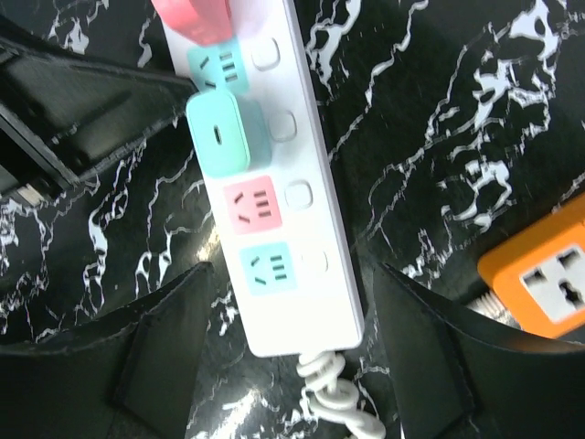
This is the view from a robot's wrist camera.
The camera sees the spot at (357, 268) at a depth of 24.7cm.
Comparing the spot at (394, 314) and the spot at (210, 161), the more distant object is the spot at (210, 161).
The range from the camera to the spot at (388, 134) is 22.6cm.
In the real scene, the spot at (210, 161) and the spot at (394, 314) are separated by 11.5cm, point to point.
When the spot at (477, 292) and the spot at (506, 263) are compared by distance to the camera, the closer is the spot at (506, 263).
